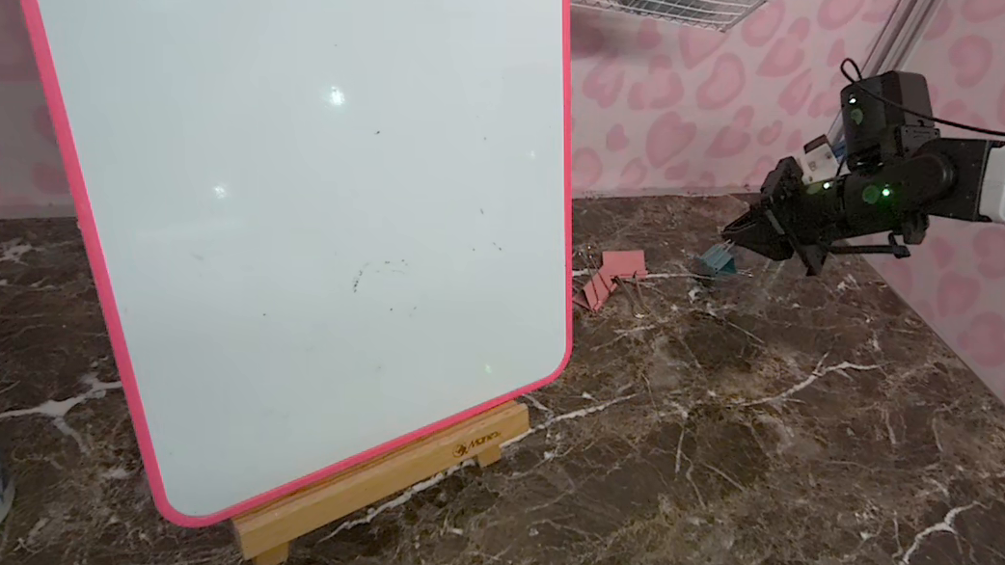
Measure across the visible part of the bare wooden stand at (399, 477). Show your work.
Real size ~ 18.3 cm
Endpoints: (240, 548), (527, 422)
Size in the image = sqrt((527 - 240)**2 + (548 - 422)**2) = 313 px
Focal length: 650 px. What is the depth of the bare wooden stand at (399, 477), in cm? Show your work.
Depth = focal length * real size / size in the image = 650 * 18.3 / 313 = 38.0 cm
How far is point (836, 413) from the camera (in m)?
0.624
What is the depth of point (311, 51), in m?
0.329
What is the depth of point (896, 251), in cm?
57.0
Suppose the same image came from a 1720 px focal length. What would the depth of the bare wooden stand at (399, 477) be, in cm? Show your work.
Depth = focal length * real size / size in the image = 1720 * 18.3 / 313 = 100.6 cm
